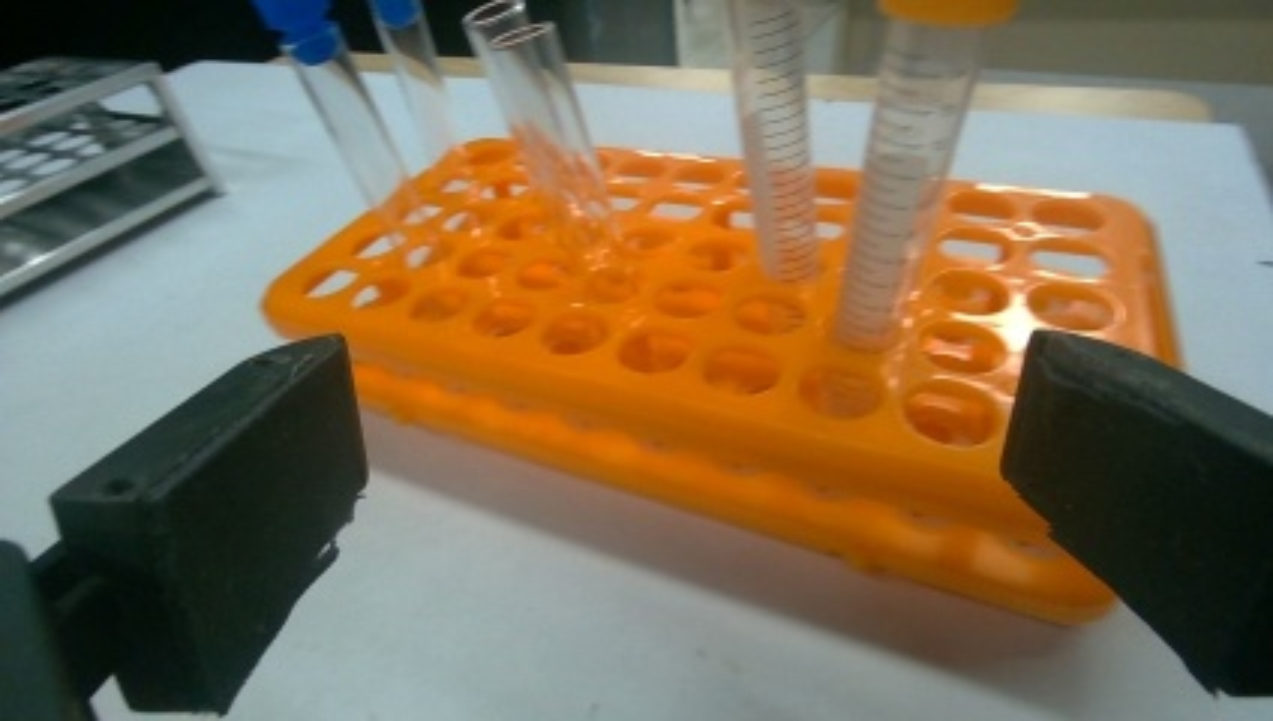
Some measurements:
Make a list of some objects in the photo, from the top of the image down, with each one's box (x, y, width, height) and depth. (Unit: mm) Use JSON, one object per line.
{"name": "clear plastic centrifuge tube", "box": [832, 0, 183, 351], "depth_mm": 109}
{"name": "clear plastic centrifuge tube", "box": [730, 0, 90, 282], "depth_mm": 138}
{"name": "clear plastic centrifuge tube", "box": [372, 0, 84, 168], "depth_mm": 203}
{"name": "clear plastic centrifuge tube", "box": [255, 0, 165, 243], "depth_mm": 161}
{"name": "clear plastic centrifuge tube", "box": [486, 24, 132, 246], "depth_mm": 146}
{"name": "metal test tube rack", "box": [0, 57, 222, 240], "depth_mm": 319}
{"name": "orange test tube rack", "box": [264, 141, 913, 484], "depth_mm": 151}

